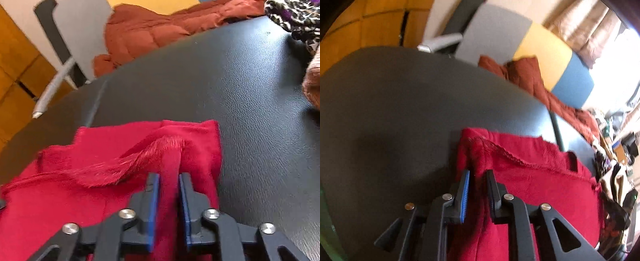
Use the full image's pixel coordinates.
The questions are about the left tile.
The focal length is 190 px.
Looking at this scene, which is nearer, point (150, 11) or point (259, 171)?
point (259, 171)

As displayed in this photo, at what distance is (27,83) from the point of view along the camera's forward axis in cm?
108.9

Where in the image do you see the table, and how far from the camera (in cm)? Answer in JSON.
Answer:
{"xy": [242, 98], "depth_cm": 17.9}

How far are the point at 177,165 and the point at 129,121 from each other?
5.90 inches

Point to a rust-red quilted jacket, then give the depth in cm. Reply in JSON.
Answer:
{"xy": [167, 27], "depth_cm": 47.1}

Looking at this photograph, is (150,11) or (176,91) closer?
(176,91)

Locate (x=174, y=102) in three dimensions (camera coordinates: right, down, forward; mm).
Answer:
(18, -35, 229)

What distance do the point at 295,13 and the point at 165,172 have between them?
0.212 meters

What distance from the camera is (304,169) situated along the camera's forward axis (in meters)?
0.109

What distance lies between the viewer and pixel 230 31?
26.9 centimetres

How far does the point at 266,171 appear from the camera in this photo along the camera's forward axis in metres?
0.127

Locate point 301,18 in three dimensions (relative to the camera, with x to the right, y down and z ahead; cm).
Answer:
(15.2, -12.2, 12.7)

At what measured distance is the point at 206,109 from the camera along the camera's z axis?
0.196m

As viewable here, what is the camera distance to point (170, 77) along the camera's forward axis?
267 mm

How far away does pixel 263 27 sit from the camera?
0.233 metres

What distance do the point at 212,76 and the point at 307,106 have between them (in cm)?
12.5

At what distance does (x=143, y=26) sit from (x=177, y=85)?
0.431m

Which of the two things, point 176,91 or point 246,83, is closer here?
point 246,83

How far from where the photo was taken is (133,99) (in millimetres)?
280
